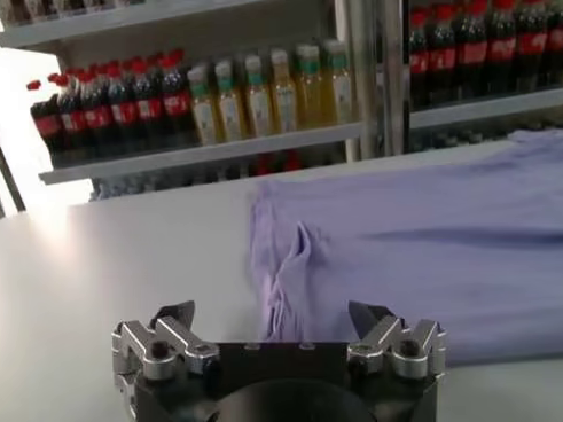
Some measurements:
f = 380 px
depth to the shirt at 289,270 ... 0.283 metres
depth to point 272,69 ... 0.983 metres
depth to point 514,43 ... 0.969 metres
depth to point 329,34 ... 1.207 metres
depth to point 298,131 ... 1.002 metres
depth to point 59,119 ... 0.957 metres
